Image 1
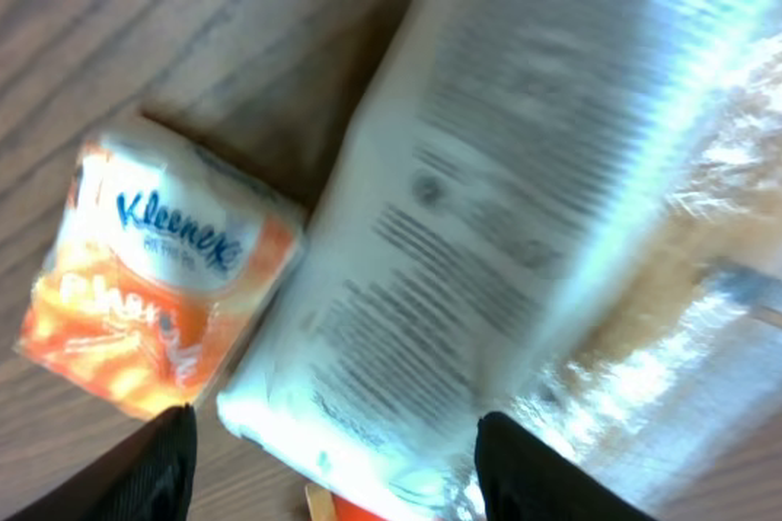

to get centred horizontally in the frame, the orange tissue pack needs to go right.
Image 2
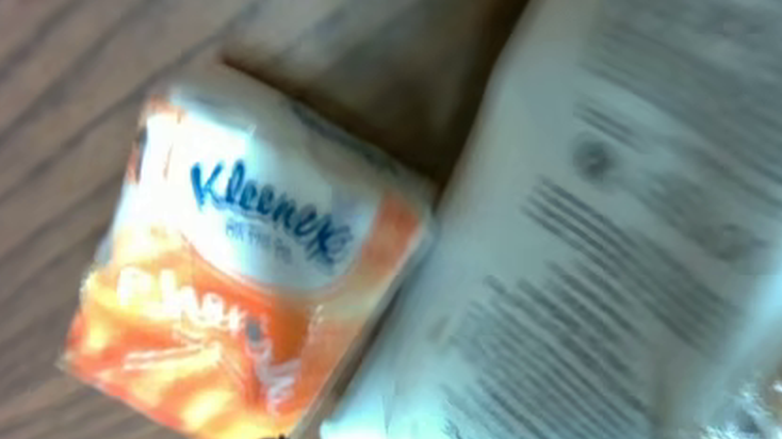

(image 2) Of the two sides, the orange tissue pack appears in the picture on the left.
